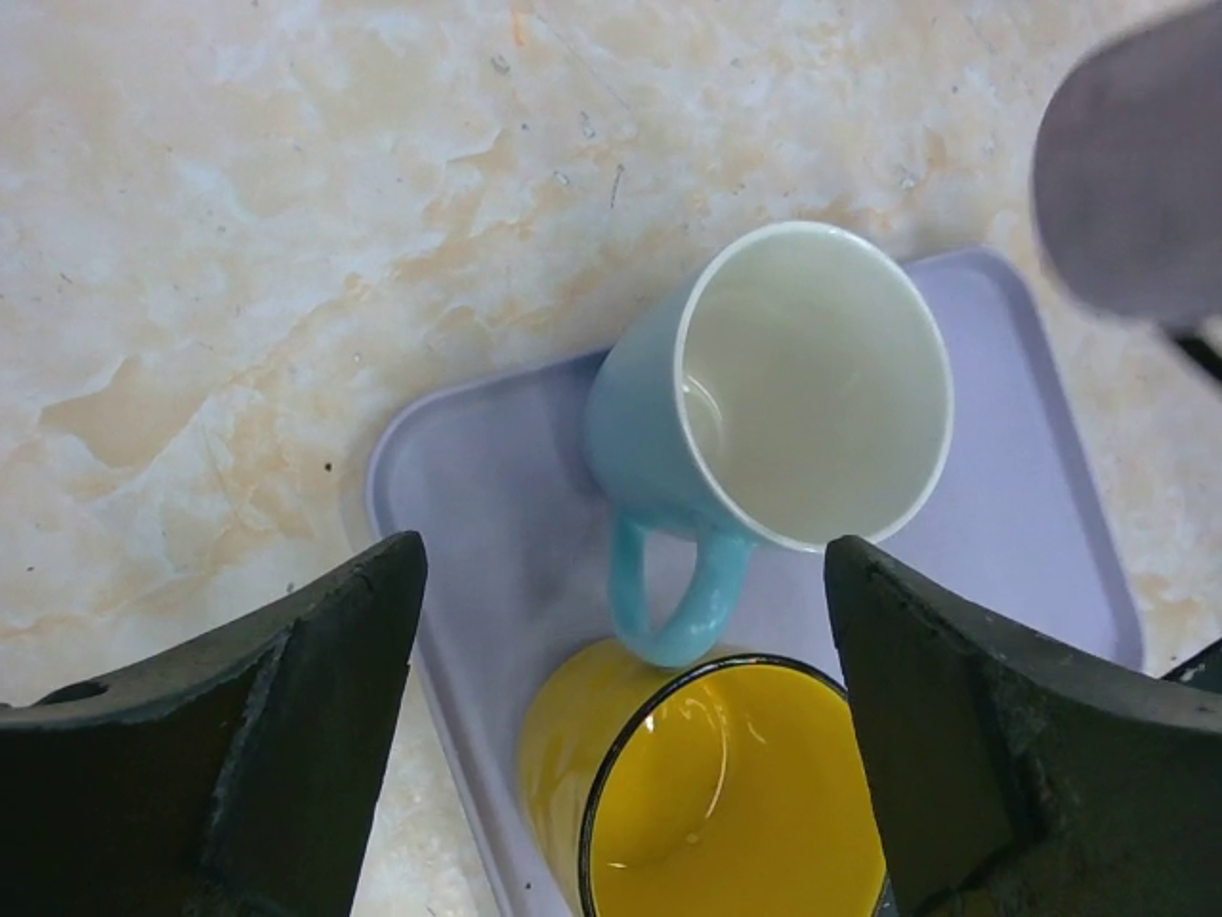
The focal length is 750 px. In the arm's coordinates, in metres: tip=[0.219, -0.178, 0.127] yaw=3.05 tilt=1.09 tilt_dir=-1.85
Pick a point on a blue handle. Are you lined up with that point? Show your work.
Blue handle: pixel (694, 629)
Where the gripper would land if it went straight down: (518, 574)
Gap right in the picture: about 0.025 m
Gap up in the picture: about -0.016 m
Picture right, in the arm's axes = (cos(yaw), sin(yaw)) = (cos(3.05), sin(3.05)) = (-0.996, 0.091)
Picture up, in the arm's axes = (-sin(yaw), cos(yaw)) = (-0.091, -0.996)
Move = gap right * picture right + gap up * picture up = 0.025 * (-0.996, 0.091) + (-0.016) * (-0.091, -0.996) = (-0.023, 0.018) m
Target = tip + move = (0.219, -0.178) + (-0.023, 0.018) = (0.196, -0.160) m
Distance to move = sqrt((-0.023)^2 + 0.018^2) = 0.029 m
Lined up (within 0.02 m)? 0.029 >= 0.02, so no
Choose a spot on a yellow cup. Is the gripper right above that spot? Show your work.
Yellow cup: pixel (701, 791)
Where the gripper would land if it went straight down: (518, 574)
Gap right in the picture: about 0.064 m
Gap up in the picture: about -0.073 m
Picture right, in the arm's axes = (cos(yaw), sin(yaw)) = (cos(3.05), sin(3.05)) = (-0.996, 0.091)
Picture up, in the arm's axes = (-sin(yaw), cos(yaw)) = (-0.091, -0.996)
Move = gap right * picture right + gap up * picture up = 0.064 * (-0.996, 0.091) + (-0.073) * (-0.091, -0.996) = (-0.057, 0.079) m
Target = tip + move = (0.219, -0.178) + (-0.057, 0.079) = (0.162, -0.099) m
Distance to move = sqrt((-0.057)^2 + 0.079^2) = 0.097 m
Lined up (within 0.02 m)? 0.097 >= 0.02, so no
